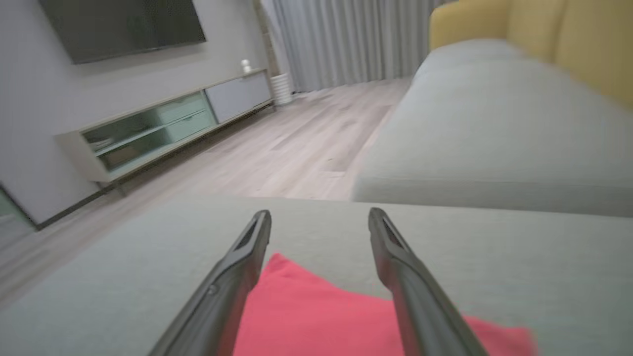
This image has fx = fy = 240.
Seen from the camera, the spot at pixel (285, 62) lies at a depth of 359 centimetres.
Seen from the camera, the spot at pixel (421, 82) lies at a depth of 102 centimetres.
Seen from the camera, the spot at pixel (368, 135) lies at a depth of 162 centimetres.
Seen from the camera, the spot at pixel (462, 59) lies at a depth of 129 centimetres.
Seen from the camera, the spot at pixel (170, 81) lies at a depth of 216 centimetres.
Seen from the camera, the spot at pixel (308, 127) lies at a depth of 208 centimetres.
